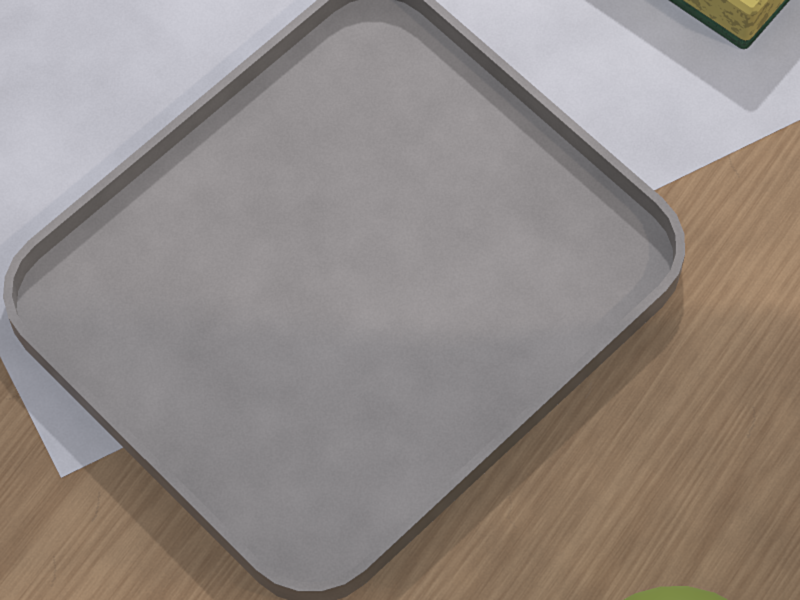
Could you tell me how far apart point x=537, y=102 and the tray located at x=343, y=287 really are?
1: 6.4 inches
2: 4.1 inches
2
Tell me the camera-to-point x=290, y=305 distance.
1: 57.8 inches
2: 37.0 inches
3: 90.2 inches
2
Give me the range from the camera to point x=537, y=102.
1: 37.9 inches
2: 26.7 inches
1
